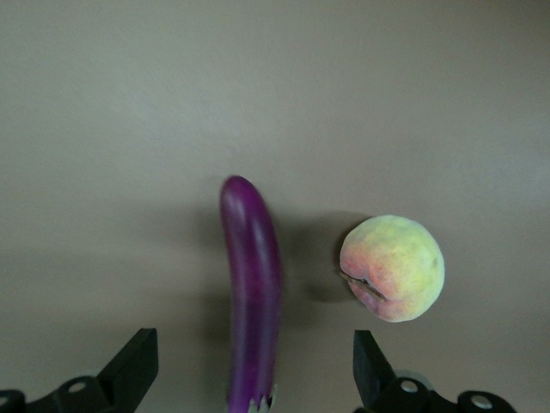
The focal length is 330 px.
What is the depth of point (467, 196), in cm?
31.1
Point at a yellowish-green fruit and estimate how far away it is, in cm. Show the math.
Pixel: (392, 264)
Edges: (356, 227), (432, 304)
Size in the image = √((432 - 356)² + (304 - 227)²) = 108 px
Actual size ≈ 7.8 cm
Distance = focal length × actual size / size in the image = 330 × 7.8 / 108 = 23.8 cm
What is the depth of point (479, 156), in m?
0.307
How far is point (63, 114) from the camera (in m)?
0.256
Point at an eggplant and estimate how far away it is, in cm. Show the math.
Pixel: (249, 231)
Edges: (232, 294), (281, 292)
Size in the image = √((281 - 232)² + (294 - 292)²) = 49 px
Actual size ≈ 3.9 cm
Distance = focal length × actual size / size in the image = 330 × 3.9 / 49 = 26.3 cm
